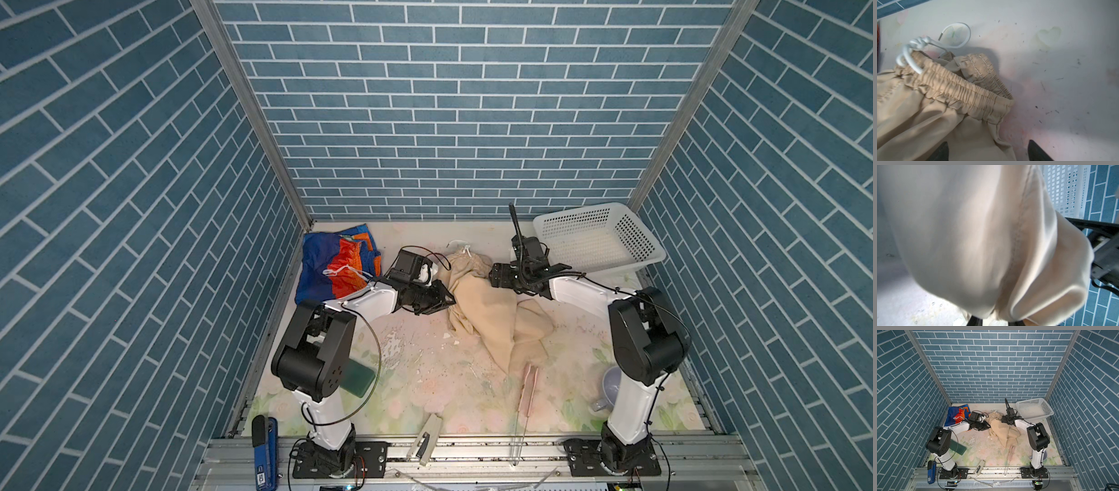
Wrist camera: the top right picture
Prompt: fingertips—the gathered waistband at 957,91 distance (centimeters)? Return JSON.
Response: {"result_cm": 6.6}

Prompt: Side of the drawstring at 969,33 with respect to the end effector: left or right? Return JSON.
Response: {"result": "left"}

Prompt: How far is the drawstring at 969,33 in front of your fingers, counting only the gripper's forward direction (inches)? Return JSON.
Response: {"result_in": 7.3}

